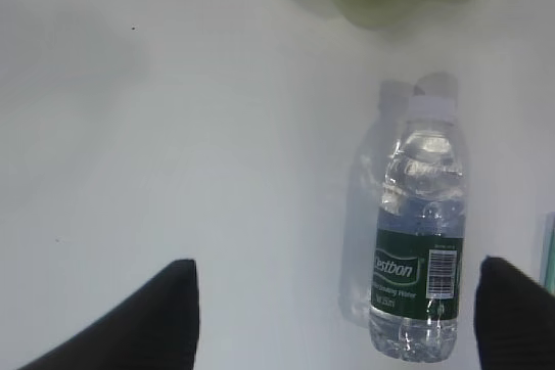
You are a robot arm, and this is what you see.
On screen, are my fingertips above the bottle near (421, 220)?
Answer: no
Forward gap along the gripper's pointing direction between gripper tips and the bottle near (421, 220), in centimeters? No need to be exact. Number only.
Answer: 19
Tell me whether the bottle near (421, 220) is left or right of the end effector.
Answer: right
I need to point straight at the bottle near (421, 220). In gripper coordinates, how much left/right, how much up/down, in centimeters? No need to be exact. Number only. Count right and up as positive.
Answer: 6, -8
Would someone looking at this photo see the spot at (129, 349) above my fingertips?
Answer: no
